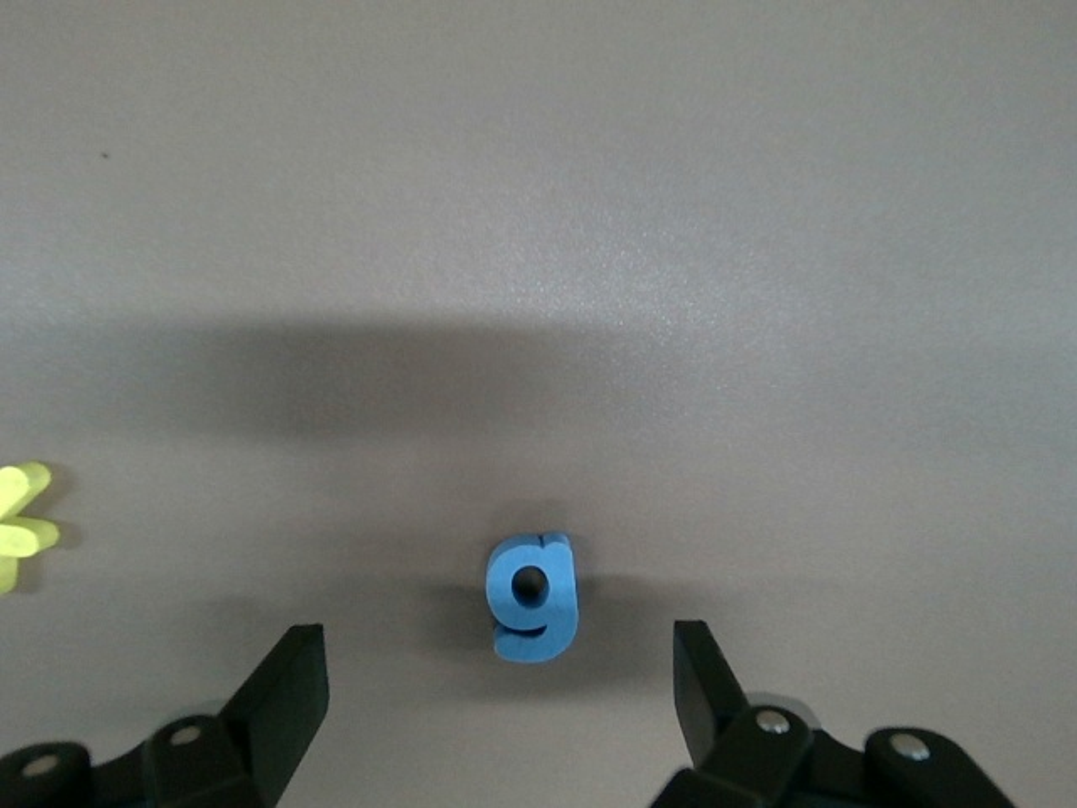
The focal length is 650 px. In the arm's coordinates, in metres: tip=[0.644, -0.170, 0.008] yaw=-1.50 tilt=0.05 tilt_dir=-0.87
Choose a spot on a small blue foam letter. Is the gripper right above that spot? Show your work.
Small blue foam letter: at (529, 571)
Where the gripper would land: (499, 631)
Gap right in the image ≈ 0.009 m
Gap up in the image ≈ 0.014 m
Image right, in the arm's axes = (cos(yaw), sin(yaw)) = (cos(-1.50), sin(-1.50)) = (0.071, -0.997)
Image up, in the arm's axes = (-sin(yaw), cos(yaw)) = (0.997, 0.071)
Move = gap right × image right + gap up × image up = 0.009 × (0.071, -0.997) + 0.014 × (0.997, 0.071) = (0.015, -0.008) m
New position = tip + move = (0.644, -0.170) + (0.015, -0.008) = (0.659, -0.178) m
Length of the move = √(0.015² + (-0.008)²) = 0.017 m
Lined up (within 0.02 m)? 0.017 < 0.02, so yes
